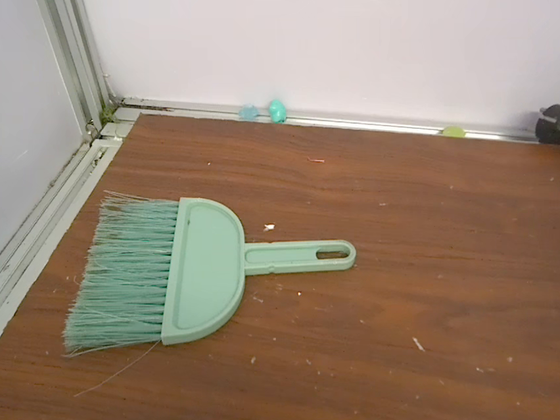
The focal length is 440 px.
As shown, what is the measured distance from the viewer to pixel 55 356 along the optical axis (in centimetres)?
27.4

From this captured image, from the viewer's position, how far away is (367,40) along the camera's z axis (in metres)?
0.426

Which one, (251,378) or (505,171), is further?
(505,171)

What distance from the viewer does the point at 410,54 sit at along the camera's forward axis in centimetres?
42.9

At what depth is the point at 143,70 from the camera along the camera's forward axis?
48.1 centimetres

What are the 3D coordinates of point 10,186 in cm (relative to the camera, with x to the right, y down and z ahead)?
(-24.2, -1.9, 38.0)

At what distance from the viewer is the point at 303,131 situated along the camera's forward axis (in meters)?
0.429

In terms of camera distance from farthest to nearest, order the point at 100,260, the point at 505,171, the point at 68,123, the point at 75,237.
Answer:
the point at 68,123 → the point at 505,171 → the point at 75,237 → the point at 100,260

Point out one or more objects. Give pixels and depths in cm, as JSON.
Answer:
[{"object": "green brush", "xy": [170, 273], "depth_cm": 29.9}]

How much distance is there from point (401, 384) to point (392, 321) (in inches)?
1.53

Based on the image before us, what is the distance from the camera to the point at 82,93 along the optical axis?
18.12 inches

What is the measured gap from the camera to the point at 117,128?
1.503ft

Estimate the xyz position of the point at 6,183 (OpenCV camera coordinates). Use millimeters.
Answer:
(-242, -23, 376)

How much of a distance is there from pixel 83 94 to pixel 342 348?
0.367 metres

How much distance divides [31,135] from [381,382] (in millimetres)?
358

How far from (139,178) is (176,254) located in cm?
10.6

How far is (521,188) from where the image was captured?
1.240ft

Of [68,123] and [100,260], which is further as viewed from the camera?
[68,123]
